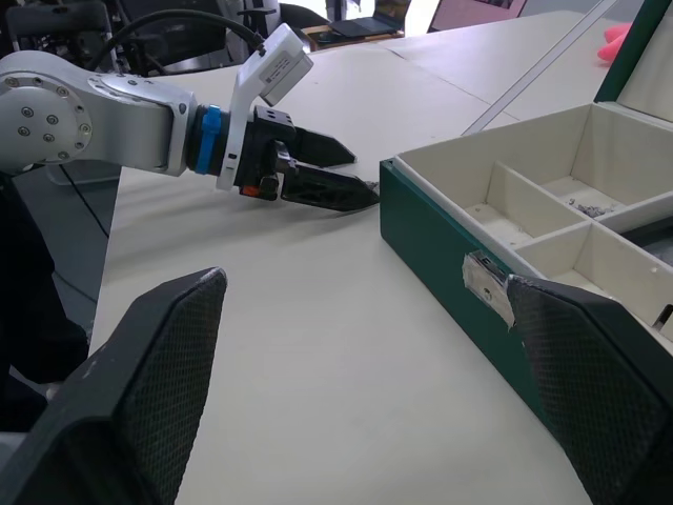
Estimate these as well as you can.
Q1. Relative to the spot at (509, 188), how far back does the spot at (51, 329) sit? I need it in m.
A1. roughly 0.55 m

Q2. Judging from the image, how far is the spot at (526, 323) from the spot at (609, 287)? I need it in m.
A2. roughly 0.16 m

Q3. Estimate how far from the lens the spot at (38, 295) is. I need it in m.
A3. roughly 0.78 m

